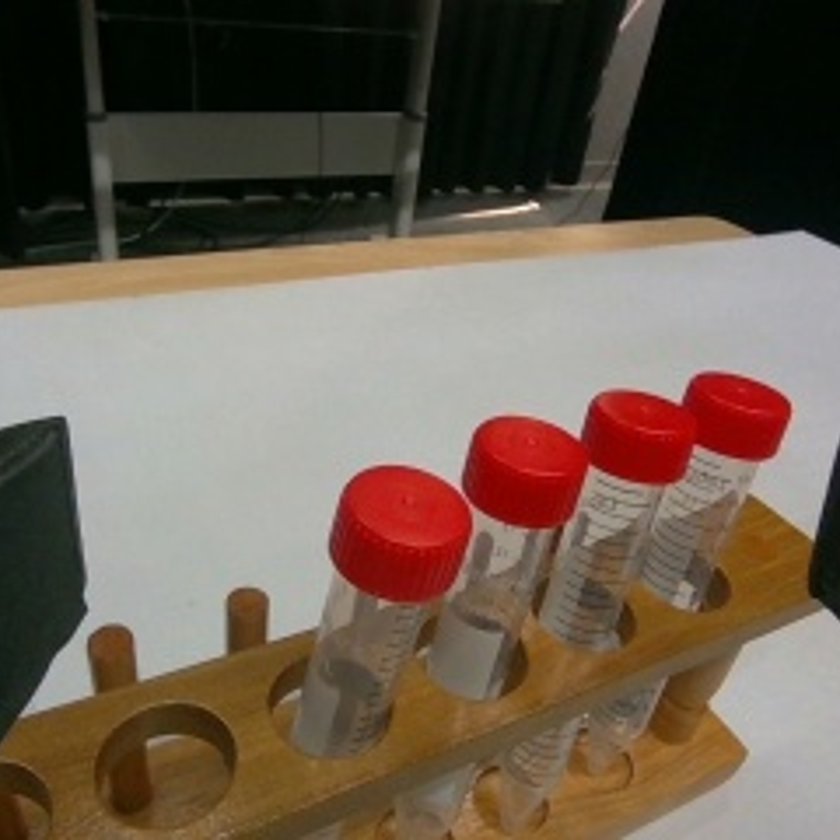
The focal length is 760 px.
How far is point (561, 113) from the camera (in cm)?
256.6
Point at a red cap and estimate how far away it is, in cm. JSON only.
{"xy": [404, 519], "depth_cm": 11.1}
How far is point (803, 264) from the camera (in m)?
0.626
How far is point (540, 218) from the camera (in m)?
2.540
